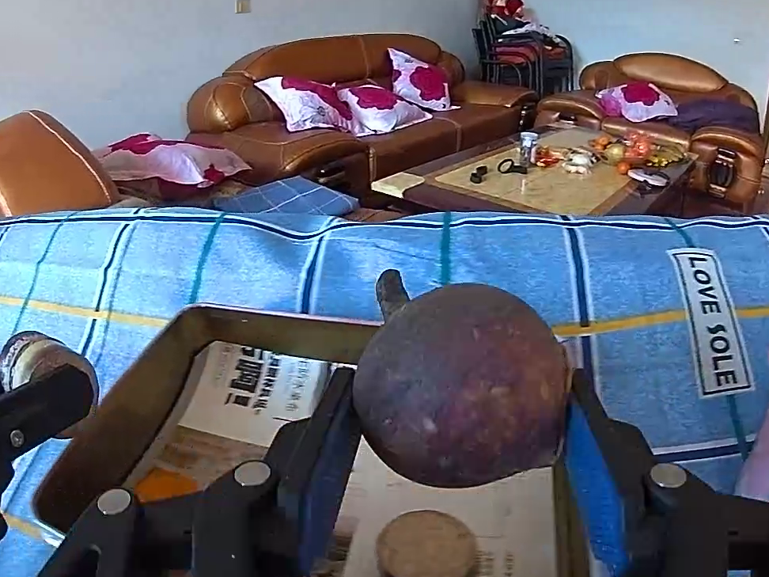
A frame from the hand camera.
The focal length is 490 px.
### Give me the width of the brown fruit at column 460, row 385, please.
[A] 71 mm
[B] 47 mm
B

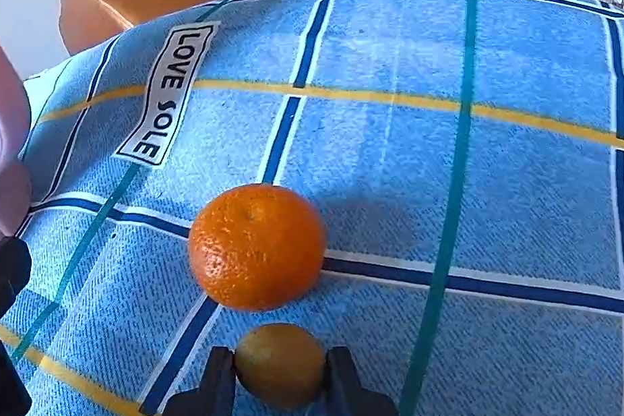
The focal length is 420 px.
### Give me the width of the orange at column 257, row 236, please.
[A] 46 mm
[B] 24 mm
A

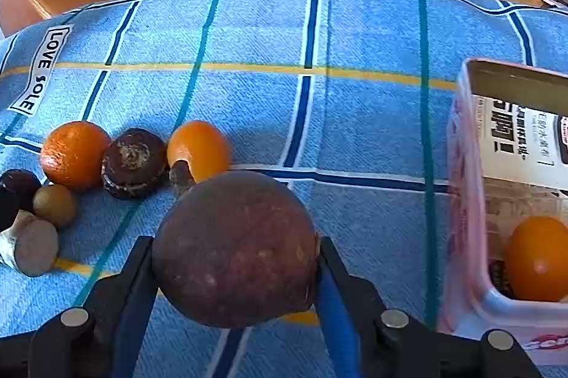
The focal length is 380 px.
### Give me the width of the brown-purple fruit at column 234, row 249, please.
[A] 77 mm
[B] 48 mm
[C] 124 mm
B

